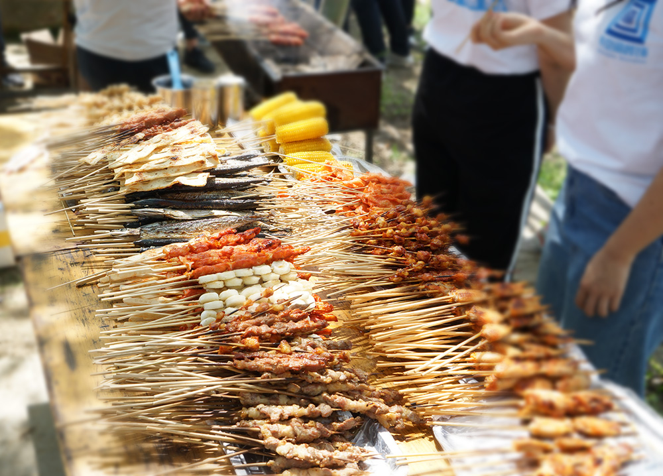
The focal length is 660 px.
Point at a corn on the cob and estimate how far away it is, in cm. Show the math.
Location: (301, 130)
Endpoints: (276, 135), (328, 124)
Size in the image = sqrt((328 - 276)^2 + (135 - 124)^2) = 53 px
Actual size ≈ 11.6 cm
Depth = focal length * actual size / size in the image = 660 * 11.6 / 53 = 144.5 cm
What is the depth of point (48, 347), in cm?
132.3
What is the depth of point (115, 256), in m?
1.295
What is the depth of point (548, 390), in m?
0.871
